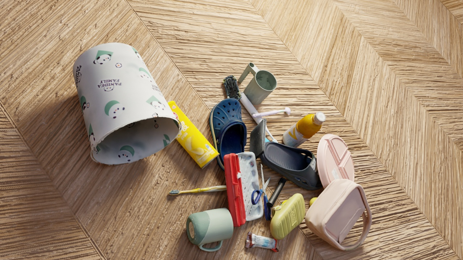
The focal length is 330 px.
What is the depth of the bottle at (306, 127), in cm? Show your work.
Edge pixels: (284, 144), (323, 113)
True span: about 16.5 cm
Span in pixels = sqrt((323 - 284)^2 + (144 - 113)^2) = 50 px
Depth = focal length * true span / span in pixels = 330 * 16.5 / 50 = 108.9 cm
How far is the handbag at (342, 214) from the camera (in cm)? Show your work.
Edge pixels: (360, 185), (324, 240)
True span: about 20.7 cm
Span in pixels = sqrt((360 - 324)^2 + (240 - 185)^2) = 66 px
Depth = focal length * true span / span in pixels = 330 * 20.7 / 66 = 103.5 cm
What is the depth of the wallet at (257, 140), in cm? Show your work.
Edge pixels: (259, 122), (257, 158)
True span: about 11.4 cm
Span in pixels = sqrt((259 - 257)^2 + (158 - 122)^2) = 36 px
Depth = focal length * true span / span in pixels = 330 * 11.4 / 36 = 104.5 cm
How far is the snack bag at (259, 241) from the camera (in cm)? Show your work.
Edge pixels: (246, 239), (276, 244)
True span: about 8.9 cm
Span in pixels = sqrt((276 - 246)^2 + (244 - 239)^2) = 30 px
Depth = focal length * true span / span in pixels = 330 * 8.9 / 30 = 97.9 cm
